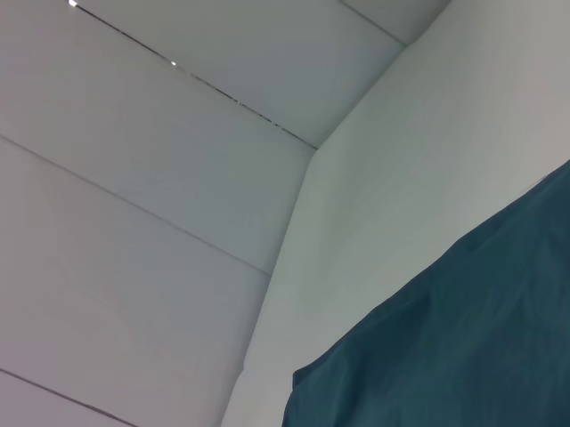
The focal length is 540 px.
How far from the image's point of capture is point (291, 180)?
50.92 inches

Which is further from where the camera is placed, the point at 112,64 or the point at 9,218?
the point at 112,64

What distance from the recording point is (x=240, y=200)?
1205 mm

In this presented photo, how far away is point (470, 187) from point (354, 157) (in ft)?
1.525

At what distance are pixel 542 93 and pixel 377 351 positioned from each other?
1.014 feet

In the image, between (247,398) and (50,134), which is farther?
(50,134)

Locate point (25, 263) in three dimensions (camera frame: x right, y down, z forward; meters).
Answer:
(-0.467, 0.085, 0.958)

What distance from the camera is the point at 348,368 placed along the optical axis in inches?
24.12

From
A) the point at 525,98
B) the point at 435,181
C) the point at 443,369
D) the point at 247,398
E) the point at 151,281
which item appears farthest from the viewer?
the point at 151,281

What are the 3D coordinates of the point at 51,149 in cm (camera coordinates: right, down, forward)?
(-46.7, -13.0, 106.1)

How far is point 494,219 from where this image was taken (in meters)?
0.500

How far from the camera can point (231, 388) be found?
1.009 m

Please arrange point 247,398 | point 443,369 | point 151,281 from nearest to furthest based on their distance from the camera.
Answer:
point 443,369, point 247,398, point 151,281

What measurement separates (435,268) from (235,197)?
27.99 inches

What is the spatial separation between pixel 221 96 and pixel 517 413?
1.067m

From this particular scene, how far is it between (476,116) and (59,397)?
77.1 cm

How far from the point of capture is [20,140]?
1041 mm

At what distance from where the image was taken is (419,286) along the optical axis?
56.4cm

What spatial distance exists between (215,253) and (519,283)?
77.5 cm

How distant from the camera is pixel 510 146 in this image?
21.20 inches

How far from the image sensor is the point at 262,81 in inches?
48.23

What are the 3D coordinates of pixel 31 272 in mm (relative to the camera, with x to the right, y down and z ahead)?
(-455, 101, 956)
